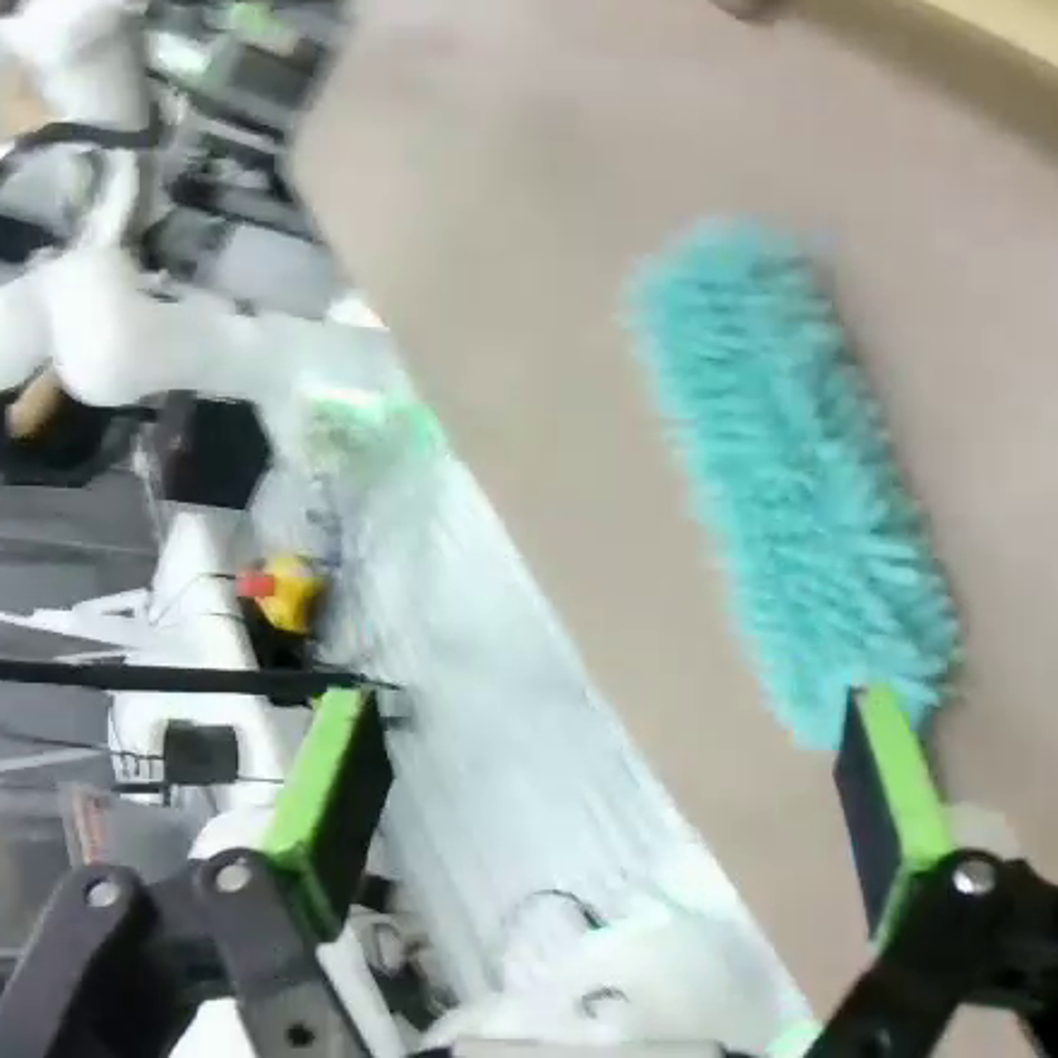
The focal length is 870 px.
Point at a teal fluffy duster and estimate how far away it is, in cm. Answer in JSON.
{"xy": [840, 599], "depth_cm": 40.4}
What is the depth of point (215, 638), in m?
1.09
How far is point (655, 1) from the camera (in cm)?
57.9
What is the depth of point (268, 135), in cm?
251.9
